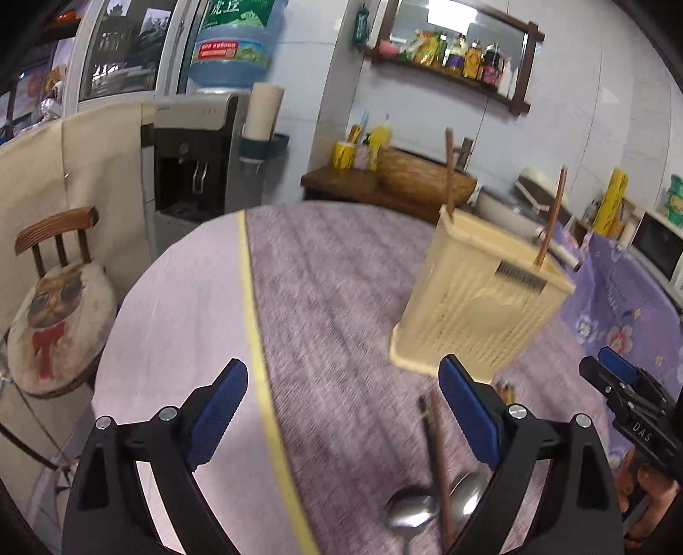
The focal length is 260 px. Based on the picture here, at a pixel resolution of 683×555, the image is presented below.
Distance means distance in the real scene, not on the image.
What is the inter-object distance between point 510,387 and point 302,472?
26.0 centimetres

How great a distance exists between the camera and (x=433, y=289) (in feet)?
0.675

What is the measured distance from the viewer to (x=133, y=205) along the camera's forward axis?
63.3cm

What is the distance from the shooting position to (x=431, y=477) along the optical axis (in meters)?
0.167

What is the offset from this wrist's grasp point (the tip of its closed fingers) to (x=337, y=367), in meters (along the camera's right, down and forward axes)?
(-0.005, 0.044, 0.116)

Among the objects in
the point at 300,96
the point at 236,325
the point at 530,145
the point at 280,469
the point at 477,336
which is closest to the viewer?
the point at 280,469

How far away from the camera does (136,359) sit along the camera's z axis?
0.186m

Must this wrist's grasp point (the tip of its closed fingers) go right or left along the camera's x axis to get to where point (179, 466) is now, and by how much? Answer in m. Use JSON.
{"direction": "left", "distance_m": 0.040}

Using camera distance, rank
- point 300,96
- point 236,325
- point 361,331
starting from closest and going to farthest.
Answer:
point 236,325 → point 361,331 → point 300,96

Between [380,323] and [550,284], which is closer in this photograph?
[550,284]

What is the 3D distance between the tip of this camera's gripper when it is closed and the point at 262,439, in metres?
0.111

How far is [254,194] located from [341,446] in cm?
86.3

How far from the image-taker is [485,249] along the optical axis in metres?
0.172

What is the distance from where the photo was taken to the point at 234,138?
0.592m

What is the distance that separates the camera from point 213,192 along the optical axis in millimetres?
665

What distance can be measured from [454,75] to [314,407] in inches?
47.22

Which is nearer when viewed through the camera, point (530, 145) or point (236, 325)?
point (236, 325)

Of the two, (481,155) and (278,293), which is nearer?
(278,293)

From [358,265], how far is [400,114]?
0.954 meters

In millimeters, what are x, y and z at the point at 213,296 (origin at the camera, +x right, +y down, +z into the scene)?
(-150, 11, 278)

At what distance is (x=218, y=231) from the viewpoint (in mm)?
387

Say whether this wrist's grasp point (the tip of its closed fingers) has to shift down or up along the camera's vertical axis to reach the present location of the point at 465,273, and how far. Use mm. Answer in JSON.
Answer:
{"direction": "up", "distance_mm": 45}

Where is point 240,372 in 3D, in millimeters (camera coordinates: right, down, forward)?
(-42, 35, 99)

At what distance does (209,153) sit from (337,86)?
522mm

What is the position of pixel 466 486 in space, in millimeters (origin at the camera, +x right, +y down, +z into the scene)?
(105, 168, 154)

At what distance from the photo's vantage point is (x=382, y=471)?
0.169 meters

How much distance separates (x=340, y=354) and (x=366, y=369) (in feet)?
0.100
